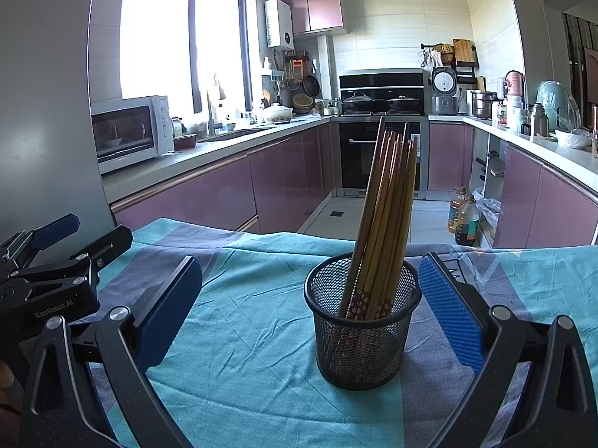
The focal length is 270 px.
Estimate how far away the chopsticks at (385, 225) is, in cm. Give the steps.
Physical span ~ 4.3 cm
Edges: (360, 220), (409, 231)
Span in the image = sqrt((409 - 360)**2 + (231 - 220)**2) = 50 px
Depth = focal length * physical span / span in the image = 270 * 4.3 / 50 = 23.2 cm
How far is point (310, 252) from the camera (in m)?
0.39
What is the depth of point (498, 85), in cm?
150.9
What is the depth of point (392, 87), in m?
2.46
